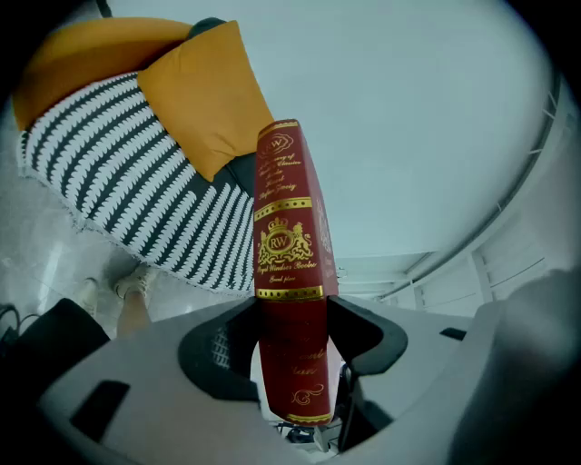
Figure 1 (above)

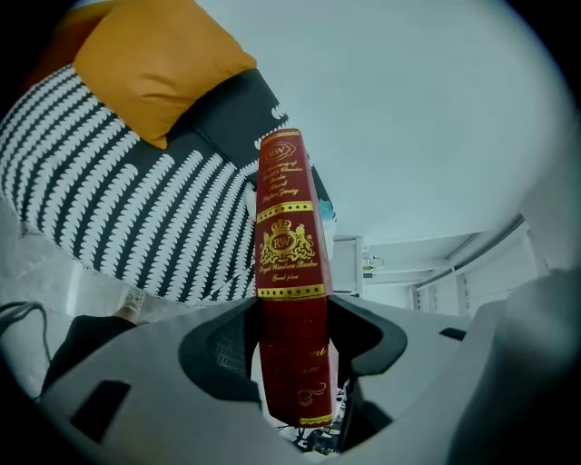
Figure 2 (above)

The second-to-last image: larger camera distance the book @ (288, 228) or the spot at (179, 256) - the spot at (179, 256)
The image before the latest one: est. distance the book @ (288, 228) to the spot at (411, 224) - 1346 mm
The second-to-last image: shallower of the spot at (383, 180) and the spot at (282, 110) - the spot at (282, 110)
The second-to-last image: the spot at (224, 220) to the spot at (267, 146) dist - 554 mm
